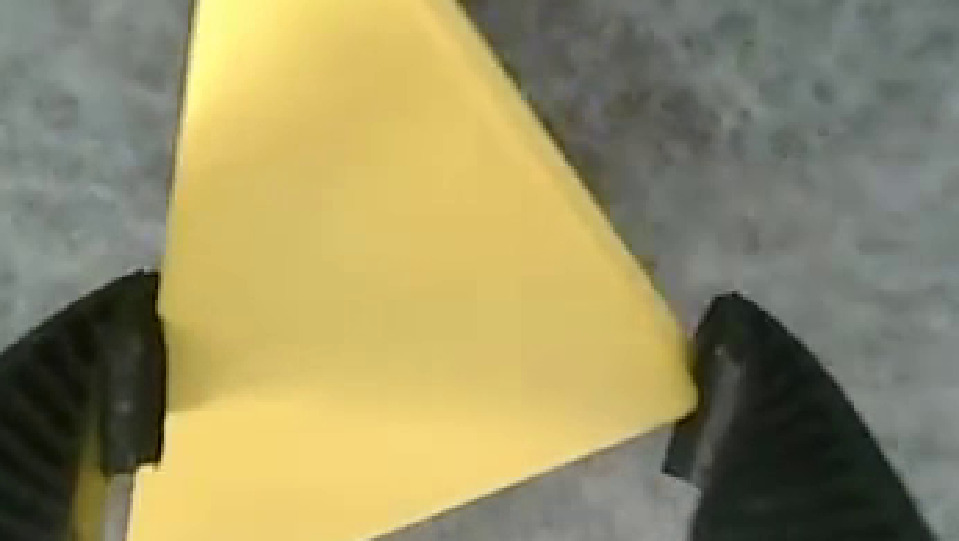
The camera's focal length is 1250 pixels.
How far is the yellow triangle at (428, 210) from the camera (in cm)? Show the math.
Physical size ~ 3.9 cm
Opposite edges: (176, 178), (613, 234)
Size in the image = sqrt((613 - 176)**2 + (234 - 178)**2) = 441 px
Depth = focal length * physical size / size in the image = 1250 * 3.9 / 441 = 11.1 cm
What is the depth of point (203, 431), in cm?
12.6
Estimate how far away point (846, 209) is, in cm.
12.6
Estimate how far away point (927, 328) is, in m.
0.132
